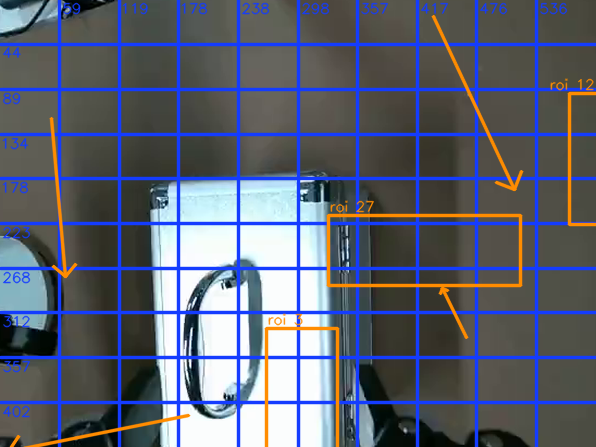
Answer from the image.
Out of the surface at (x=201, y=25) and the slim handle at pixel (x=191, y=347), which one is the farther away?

surface at (x=201, y=25)

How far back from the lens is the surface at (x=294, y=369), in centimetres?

30.8

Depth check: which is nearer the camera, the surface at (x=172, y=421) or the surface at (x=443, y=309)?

surface at (x=172, y=421)

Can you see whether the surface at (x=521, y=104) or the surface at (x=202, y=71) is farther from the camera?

surface at (x=202, y=71)

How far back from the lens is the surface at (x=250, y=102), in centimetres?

48.4

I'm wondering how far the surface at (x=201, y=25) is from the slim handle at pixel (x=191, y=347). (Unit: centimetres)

39.7

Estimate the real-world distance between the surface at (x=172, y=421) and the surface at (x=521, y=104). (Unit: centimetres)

41.4

